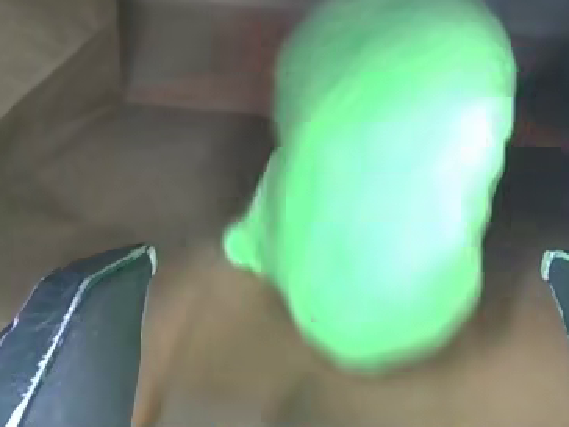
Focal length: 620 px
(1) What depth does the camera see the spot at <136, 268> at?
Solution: 95 millimetres
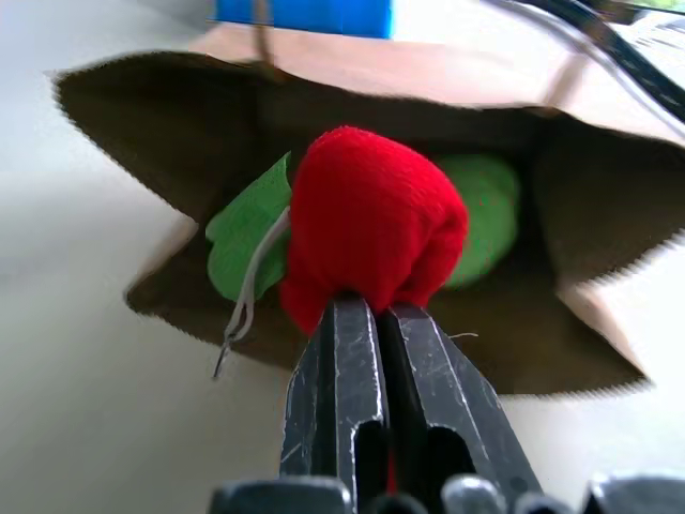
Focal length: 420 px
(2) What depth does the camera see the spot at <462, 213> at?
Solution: 93 millimetres
